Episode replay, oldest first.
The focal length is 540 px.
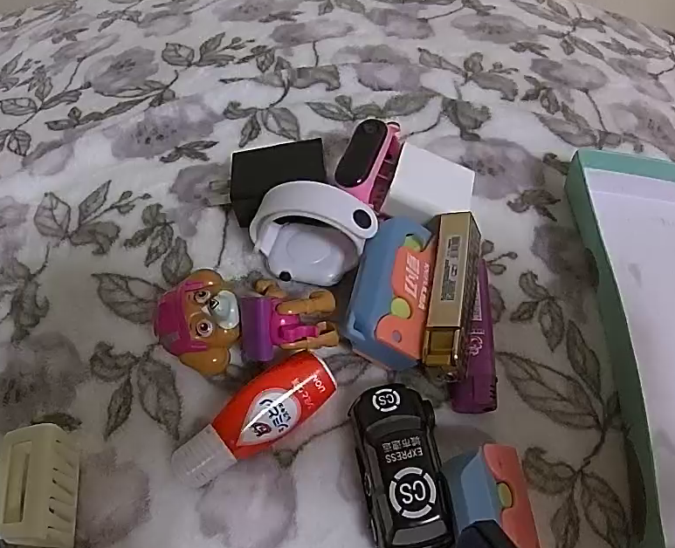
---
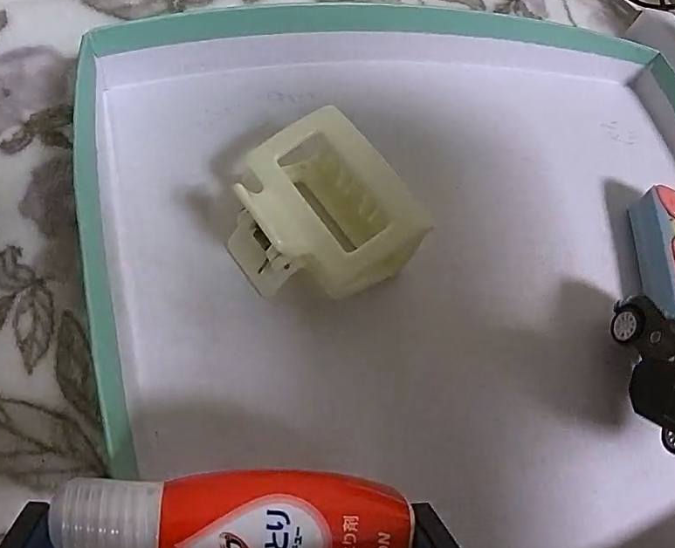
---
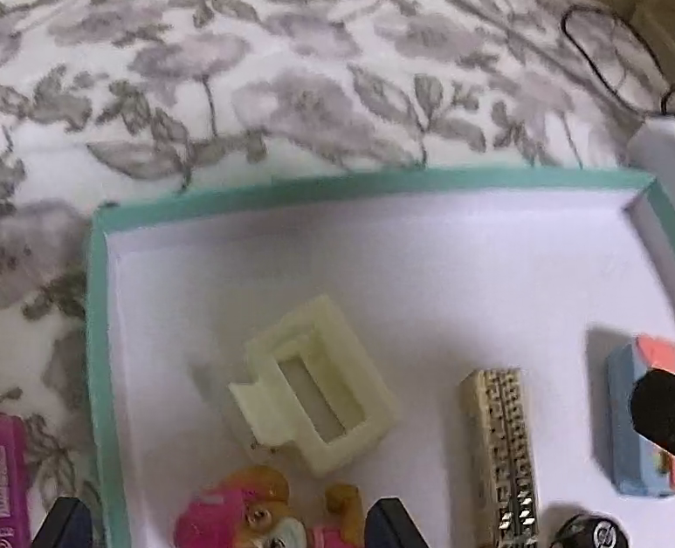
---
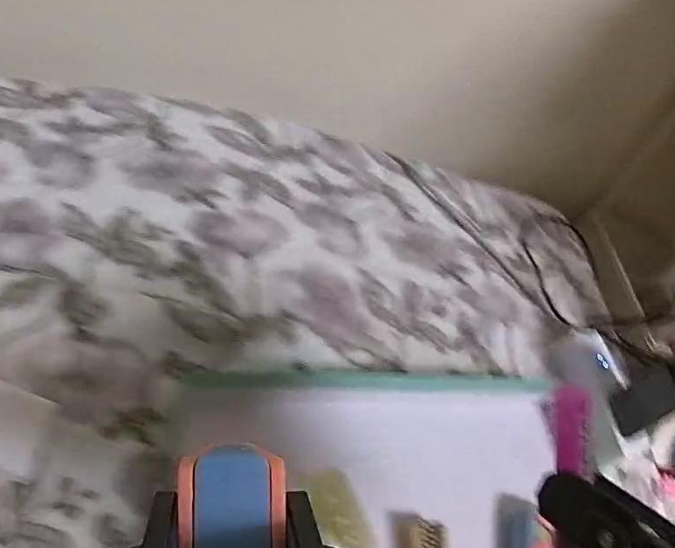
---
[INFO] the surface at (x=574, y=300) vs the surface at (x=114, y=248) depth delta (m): 0.19
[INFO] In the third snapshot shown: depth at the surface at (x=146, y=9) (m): 0.31
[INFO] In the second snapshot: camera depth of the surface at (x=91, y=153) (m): 0.15
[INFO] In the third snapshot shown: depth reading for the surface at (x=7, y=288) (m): 0.19
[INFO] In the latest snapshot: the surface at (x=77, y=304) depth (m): 0.28
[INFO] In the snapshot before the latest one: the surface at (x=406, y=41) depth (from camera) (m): 0.32
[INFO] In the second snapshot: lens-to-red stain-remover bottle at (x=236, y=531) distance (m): 0.09
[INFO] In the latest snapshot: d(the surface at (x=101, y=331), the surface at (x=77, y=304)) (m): 0.02
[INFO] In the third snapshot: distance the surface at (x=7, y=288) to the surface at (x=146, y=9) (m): 0.21
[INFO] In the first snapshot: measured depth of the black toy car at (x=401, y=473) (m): 0.18
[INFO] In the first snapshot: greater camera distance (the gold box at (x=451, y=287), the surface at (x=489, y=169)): surface at (x=489, y=169)
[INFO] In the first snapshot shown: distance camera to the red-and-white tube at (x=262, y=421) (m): 0.20
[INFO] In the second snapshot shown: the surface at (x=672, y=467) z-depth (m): 0.17
